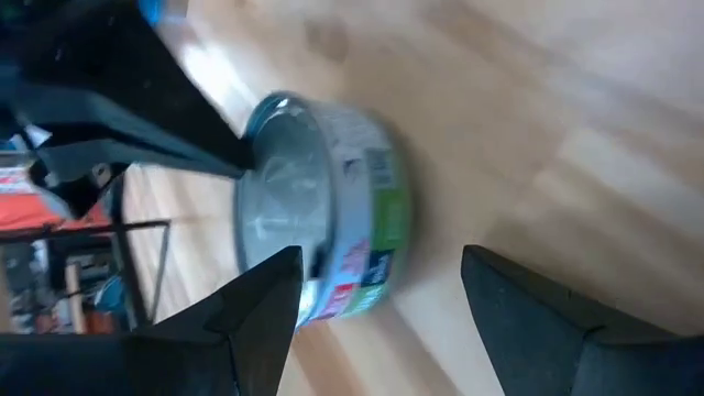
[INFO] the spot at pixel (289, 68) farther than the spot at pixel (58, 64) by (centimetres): 6.0
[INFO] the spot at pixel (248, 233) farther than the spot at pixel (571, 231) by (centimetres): 6.7
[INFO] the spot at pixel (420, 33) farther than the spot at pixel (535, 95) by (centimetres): 2.7
